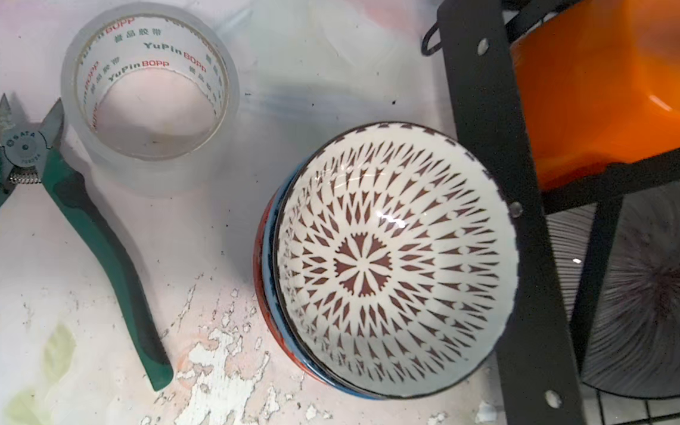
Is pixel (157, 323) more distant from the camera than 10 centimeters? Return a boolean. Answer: True
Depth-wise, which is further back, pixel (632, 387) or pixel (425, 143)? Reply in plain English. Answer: Of pixel (632, 387) and pixel (425, 143), the more remote from the camera is pixel (632, 387).
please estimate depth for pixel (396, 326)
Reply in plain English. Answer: From where the picture was taken, pixel (396, 326) is about 21.9 centimeters away.
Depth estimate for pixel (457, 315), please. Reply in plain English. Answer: Pixel (457, 315) is at a depth of 20.9 centimeters.
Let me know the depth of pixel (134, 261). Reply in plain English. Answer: The depth of pixel (134, 261) is 21.9 centimeters.
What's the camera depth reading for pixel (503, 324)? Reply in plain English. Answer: The image puts pixel (503, 324) at a depth of 19.6 centimeters.
